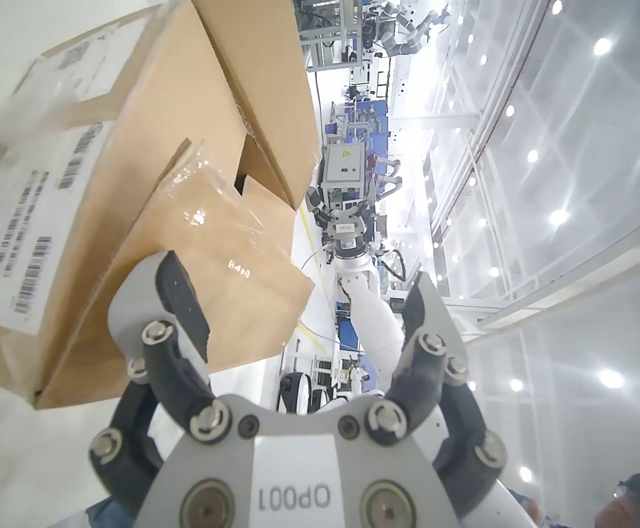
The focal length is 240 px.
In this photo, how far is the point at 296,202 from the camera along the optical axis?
0.399 metres

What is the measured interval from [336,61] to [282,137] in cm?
462.7

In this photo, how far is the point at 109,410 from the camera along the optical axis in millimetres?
256

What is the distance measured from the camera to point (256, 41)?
197 mm

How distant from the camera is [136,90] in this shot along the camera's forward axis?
11.9 cm

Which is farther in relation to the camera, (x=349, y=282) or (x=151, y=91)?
(x=349, y=282)

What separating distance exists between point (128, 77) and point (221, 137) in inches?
3.39

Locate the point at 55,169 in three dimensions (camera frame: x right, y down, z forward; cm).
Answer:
(-12.5, -4.5, 11.1)

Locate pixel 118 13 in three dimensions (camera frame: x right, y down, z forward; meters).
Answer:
(-0.216, -0.286, 0.242)

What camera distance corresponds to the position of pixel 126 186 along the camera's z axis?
12.2 centimetres

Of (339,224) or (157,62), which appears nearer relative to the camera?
(157,62)

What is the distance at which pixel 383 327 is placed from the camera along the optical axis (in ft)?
1.395

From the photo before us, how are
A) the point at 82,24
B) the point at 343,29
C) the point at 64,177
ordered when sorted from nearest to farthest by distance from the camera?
1. the point at 64,177
2. the point at 82,24
3. the point at 343,29

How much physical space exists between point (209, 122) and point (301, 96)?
0.168 meters

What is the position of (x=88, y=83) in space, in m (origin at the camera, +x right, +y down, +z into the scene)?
(-0.127, -0.103, 0.127)

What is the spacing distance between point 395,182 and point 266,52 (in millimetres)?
5239

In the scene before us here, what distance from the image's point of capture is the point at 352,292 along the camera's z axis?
480mm

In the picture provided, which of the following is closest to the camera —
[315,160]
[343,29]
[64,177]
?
[64,177]

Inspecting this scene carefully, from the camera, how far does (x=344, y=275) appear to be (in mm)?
491

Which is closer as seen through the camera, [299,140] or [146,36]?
[146,36]

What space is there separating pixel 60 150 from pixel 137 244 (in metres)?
0.068

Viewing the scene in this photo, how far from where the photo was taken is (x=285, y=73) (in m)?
0.252

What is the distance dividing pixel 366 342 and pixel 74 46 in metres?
0.499
